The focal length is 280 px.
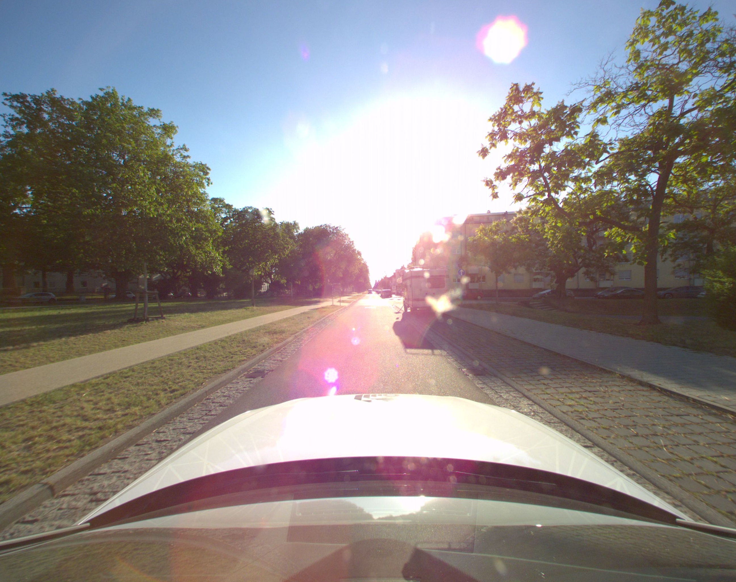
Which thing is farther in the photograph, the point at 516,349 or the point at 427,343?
the point at 427,343

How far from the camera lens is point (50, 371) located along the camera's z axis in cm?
481

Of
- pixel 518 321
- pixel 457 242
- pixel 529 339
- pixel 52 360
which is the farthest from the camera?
pixel 457 242

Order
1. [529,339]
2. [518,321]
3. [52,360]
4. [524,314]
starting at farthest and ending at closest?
1. [524,314]
2. [518,321]
3. [529,339]
4. [52,360]

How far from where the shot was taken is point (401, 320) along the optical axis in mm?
13932

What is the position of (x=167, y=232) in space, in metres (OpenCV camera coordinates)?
(-8.14, -2.24, 10.90)

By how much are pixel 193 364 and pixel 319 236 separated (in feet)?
133

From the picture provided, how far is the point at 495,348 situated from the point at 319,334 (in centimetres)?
575

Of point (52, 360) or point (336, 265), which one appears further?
point (336, 265)

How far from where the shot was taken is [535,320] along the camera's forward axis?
37.5ft

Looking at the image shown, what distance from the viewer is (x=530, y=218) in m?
12.3

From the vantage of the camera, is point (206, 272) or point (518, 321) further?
point (206, 272)

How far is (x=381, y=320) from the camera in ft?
44.8

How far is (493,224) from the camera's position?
1813cm

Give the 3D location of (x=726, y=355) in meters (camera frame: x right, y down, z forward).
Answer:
(6.85, 1.26, 5.34)

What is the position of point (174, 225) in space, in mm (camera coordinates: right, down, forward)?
(-7516, -2381, 10404)

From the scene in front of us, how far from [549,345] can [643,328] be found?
3.42 m

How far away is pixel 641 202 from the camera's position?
8.88m

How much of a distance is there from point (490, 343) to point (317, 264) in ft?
117

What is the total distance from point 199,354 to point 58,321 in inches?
438

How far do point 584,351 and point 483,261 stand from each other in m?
14.4

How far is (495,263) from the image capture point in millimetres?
18465

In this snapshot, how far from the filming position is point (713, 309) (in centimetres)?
845
